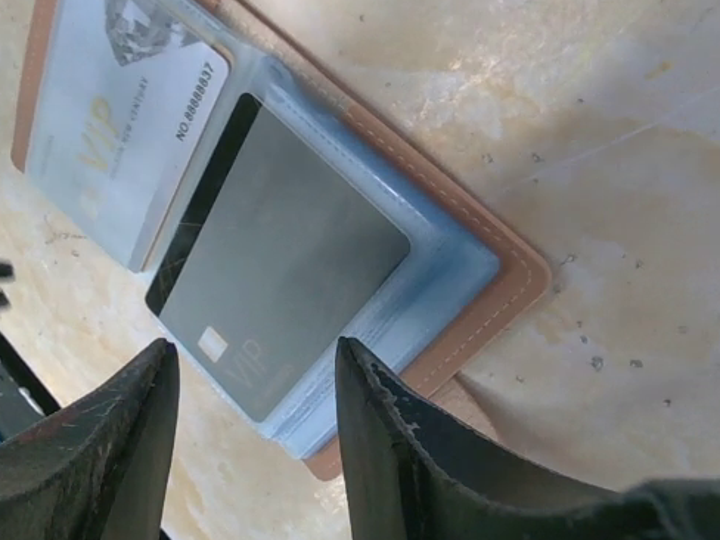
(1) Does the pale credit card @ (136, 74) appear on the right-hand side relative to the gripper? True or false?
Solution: false
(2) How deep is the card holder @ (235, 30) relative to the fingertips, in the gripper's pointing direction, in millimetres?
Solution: roughly 66 millimetres
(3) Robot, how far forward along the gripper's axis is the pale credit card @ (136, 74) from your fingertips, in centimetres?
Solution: roughly 6.8 centimetres
